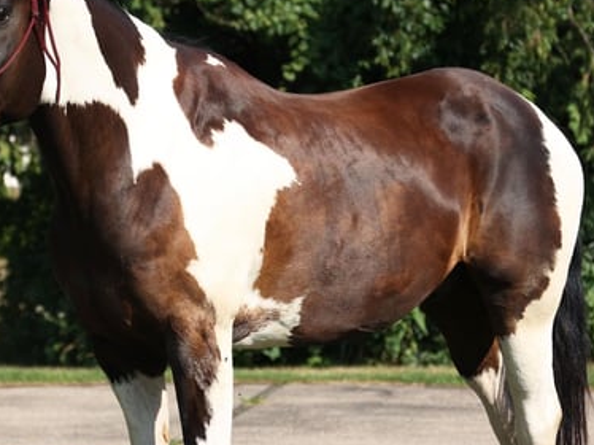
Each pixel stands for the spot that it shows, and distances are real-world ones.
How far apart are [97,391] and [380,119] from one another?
292 inches

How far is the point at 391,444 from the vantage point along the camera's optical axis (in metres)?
8.85

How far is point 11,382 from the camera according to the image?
1231 centimetres

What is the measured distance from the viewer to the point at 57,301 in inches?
542

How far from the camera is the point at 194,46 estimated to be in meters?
4.72

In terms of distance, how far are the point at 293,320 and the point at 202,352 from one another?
494 millimetres

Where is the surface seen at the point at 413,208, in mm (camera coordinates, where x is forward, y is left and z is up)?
(4837, -452, 52)

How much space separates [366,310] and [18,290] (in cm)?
1015

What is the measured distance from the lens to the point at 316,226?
15.0 feet

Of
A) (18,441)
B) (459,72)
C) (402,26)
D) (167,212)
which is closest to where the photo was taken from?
(167,212)

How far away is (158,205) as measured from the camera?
13.8 feet

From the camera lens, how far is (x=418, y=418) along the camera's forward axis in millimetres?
9845

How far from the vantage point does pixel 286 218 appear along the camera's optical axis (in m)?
4.49

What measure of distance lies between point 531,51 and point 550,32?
0.87 ft

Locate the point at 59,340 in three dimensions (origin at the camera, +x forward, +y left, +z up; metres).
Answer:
(14.00, 2.69, -1.34)

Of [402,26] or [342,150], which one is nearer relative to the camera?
[342,150]

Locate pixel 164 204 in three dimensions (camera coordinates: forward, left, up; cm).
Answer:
(421, 45, 6)

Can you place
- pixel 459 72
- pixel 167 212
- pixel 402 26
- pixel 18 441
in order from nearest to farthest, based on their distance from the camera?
pixel 167 212, pixel 459 72, pixel 18 441, pixel 402 26

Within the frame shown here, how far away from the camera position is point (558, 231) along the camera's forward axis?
17.3ft

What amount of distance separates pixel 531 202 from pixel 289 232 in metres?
1.22

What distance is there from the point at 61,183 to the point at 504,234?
188 centimetres

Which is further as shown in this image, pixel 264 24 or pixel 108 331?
pixel 264 24

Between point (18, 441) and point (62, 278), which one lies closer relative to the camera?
point (62, 278)
